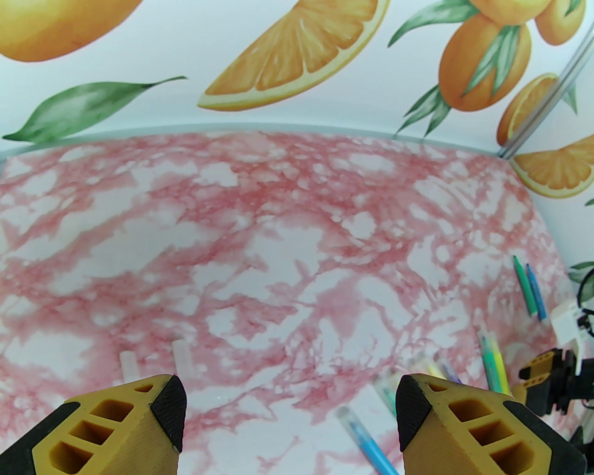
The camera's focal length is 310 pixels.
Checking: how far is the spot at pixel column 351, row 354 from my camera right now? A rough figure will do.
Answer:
Roughly 0.30 meters.
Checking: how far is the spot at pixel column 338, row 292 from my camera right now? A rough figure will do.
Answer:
Roughly 0.34 meters.
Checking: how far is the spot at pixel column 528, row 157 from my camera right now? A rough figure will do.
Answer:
Roughly 0.64 meters.
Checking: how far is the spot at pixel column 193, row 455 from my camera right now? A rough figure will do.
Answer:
Roughly 0.21 meters.
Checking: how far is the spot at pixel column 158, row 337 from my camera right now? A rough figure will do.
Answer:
Roughly 0.26 meters.
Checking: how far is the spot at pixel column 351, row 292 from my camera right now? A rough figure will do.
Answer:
Roughly 0.34 meters.
